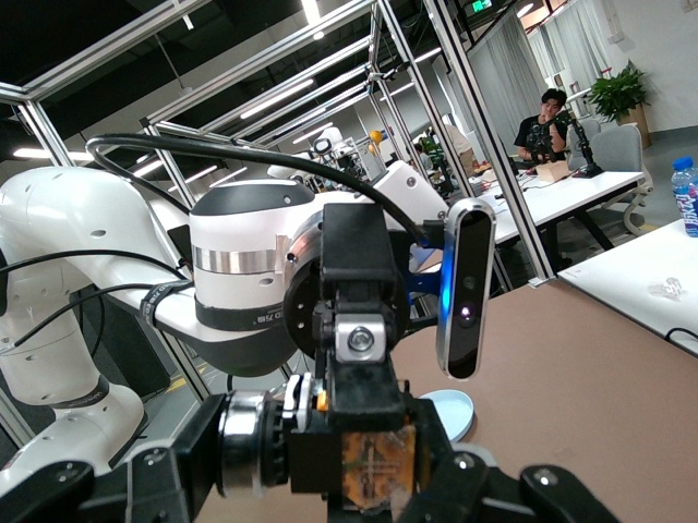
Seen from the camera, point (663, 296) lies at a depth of 934 mm.
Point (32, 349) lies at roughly 604 mm from the camera.
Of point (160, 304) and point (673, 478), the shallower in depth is point (160, 304).
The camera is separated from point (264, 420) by 134 mm.
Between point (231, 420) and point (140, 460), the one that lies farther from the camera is point (231, 420).
